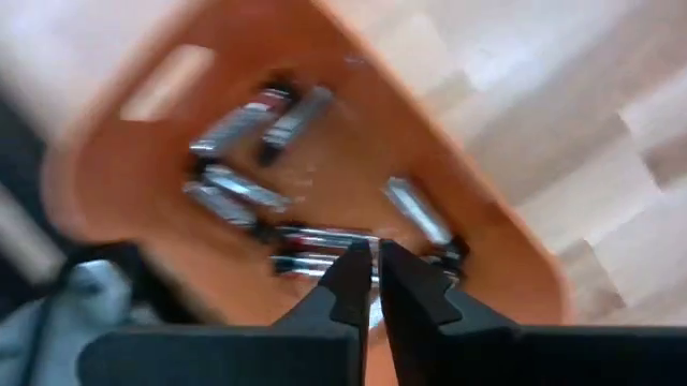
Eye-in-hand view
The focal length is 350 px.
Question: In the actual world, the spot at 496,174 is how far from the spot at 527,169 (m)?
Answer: 0.015 m.

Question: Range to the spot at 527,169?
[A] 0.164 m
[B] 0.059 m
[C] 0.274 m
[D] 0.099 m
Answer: A

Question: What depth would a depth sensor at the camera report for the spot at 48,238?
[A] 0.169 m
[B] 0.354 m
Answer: A

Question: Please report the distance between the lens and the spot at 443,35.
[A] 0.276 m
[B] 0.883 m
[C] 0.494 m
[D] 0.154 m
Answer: D

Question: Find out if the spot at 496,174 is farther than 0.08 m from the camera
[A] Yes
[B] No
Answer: A

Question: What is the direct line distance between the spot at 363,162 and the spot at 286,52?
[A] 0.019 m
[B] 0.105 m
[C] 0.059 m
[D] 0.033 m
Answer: C

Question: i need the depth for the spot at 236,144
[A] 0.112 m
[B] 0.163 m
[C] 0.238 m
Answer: B

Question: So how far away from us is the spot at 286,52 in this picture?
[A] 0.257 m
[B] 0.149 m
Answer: B

